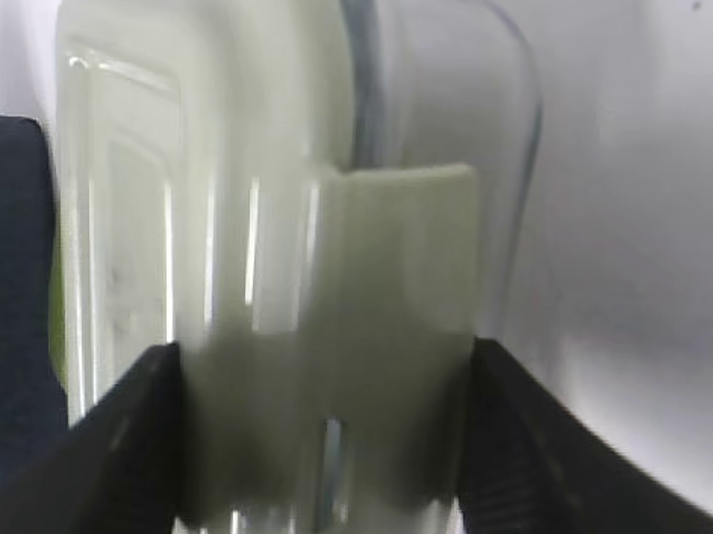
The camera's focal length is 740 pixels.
What's the range from the camera to the lunch box at <265, 203> in centimetres? Digits only. Answer: 9.5
Depth of pixel <486, 102> from the viewer in centimetres? Digits only. Answer: 14.8
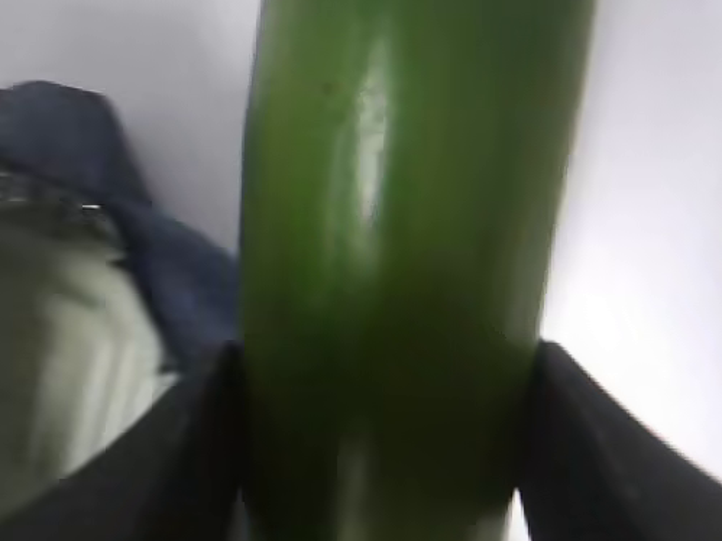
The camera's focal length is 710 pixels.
What's the range from the camera to pixel <402, 227> in centimetres? Digits only. Answer: 9.3
Depth of the cucumber at <405, 255> from the viewer in centimetres? Digits only. Answer: 9.4
